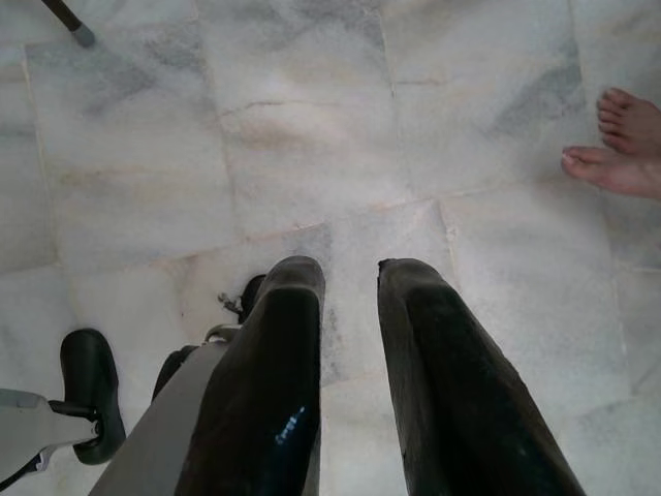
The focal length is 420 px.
[INFO] distance camera to point <245, 61>: 65.1 cm
[INFO] point <401, 82> depth value: 66.9 cm
[INFO] point <37, 273> depth: 63.5 cm
[INFO] straight-line distance point <401, 82> to point <233, 242>: 37.0 cm
